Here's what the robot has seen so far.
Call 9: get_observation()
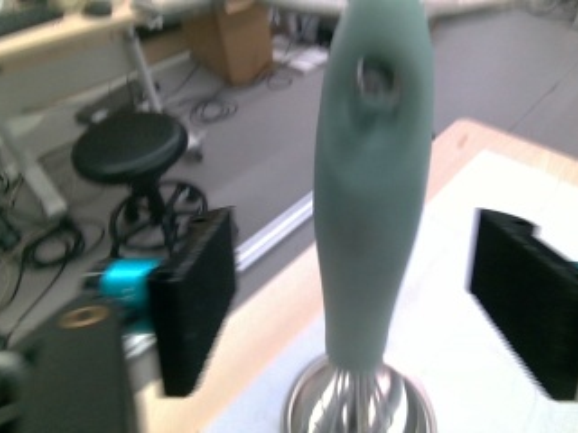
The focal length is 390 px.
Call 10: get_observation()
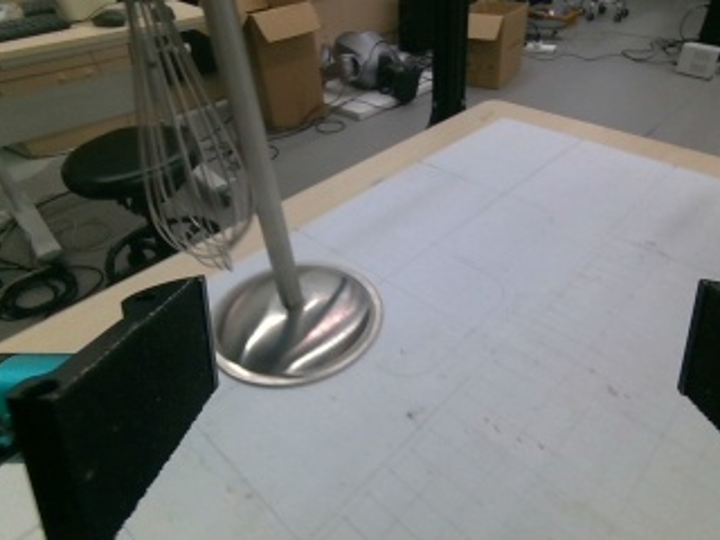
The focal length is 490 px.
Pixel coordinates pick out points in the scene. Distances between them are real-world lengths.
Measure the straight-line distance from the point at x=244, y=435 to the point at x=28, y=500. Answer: 5.3 in
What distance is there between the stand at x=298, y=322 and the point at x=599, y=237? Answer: 12.3 in
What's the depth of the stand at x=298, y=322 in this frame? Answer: 16.1 in
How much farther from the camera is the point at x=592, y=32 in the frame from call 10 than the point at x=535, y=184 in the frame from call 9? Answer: 108.1 in
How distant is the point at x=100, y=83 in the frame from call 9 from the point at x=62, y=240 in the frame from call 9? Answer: 26.8 in
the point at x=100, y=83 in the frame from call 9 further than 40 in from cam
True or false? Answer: true
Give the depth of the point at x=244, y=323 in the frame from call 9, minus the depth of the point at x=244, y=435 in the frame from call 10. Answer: 5.0 in
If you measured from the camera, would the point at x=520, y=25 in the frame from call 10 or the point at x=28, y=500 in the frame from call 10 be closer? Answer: the point at x=28, y=500 in the frame from call 10
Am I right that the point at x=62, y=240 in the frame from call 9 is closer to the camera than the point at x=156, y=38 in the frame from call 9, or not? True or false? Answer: true
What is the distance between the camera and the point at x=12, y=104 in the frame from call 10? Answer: 63.9 in
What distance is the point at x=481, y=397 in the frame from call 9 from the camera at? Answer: 14.9 in
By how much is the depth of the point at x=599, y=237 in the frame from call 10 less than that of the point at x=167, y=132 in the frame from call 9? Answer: 25.2 in
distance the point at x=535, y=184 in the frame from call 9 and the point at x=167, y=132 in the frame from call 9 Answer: 36.1 in
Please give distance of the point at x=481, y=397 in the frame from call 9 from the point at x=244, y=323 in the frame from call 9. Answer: 10.5 in
